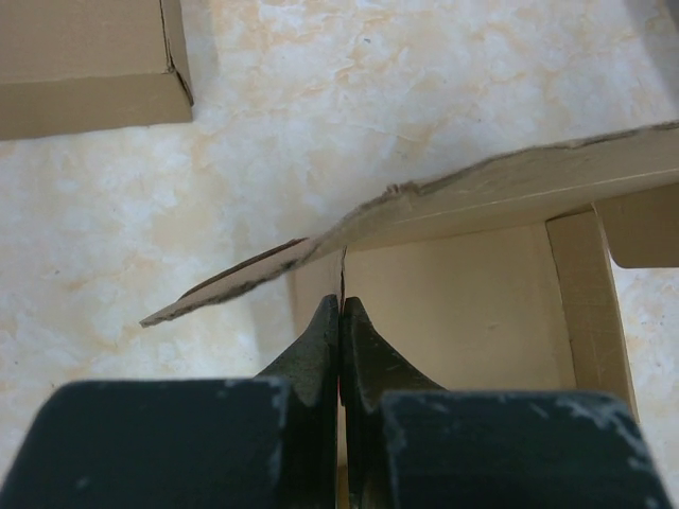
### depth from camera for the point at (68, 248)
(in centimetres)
That's 34.1 cm.

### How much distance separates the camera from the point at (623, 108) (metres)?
Maybe 0.431 m.

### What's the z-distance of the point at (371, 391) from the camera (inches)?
It's about 2.8 in away.

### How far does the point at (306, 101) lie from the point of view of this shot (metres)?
Maybe 0.383 m.

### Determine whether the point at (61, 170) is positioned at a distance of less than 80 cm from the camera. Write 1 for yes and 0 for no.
1

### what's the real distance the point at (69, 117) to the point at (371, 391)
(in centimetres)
Just about 37.0 cm.

